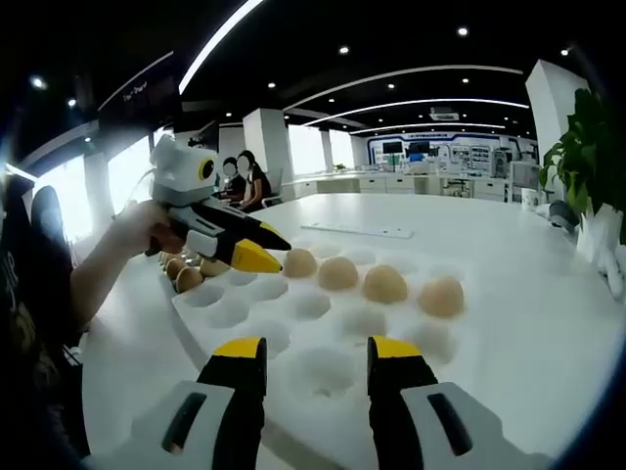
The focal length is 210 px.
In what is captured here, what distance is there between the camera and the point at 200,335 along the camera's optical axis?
0.478 ft

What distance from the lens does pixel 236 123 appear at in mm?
4258

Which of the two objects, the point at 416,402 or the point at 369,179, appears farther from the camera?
the point at 369,179

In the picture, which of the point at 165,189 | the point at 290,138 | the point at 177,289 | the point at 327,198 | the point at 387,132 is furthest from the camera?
the point at 387,132

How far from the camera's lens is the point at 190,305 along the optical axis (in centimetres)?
18.7

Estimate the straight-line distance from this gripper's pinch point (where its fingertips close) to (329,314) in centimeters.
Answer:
3.3

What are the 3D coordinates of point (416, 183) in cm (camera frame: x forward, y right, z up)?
(230.8, 125.3, 73.1)

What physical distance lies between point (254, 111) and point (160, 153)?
15.310 feet

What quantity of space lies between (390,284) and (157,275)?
1.484 feet

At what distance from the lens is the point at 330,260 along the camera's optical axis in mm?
206

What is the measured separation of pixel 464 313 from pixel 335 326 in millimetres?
104

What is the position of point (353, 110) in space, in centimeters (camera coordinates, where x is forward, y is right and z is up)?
(468.4, 100.0, 354.4)

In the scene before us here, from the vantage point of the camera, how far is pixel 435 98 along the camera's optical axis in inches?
131.08

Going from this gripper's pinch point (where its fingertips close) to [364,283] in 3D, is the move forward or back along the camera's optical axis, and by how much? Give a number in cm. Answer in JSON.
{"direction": "forward", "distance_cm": 5.1}

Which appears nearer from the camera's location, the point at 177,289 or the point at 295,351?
the point at 295,351

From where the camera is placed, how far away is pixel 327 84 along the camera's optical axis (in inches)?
128.18

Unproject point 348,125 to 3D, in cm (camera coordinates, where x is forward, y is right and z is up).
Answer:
(546.8, 97.1, 349.1)

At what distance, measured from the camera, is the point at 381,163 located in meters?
5.50

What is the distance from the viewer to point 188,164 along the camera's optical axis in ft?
0.58

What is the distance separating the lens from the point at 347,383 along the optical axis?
9.8 cm

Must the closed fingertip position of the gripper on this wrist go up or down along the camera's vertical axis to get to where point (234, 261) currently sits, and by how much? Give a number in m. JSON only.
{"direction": "up", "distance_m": 0.036}

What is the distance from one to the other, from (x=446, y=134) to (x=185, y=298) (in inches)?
291.35

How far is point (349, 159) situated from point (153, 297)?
20.343 feet

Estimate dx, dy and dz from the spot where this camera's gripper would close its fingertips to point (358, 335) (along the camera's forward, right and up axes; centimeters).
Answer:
(0.6, 1.8, -1.1)

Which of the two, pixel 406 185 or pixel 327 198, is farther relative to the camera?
pixel 406 185

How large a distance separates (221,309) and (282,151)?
464.7cm

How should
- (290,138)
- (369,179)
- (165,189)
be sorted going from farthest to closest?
1. (290,138)
2. (369,179)
3. (165,189)
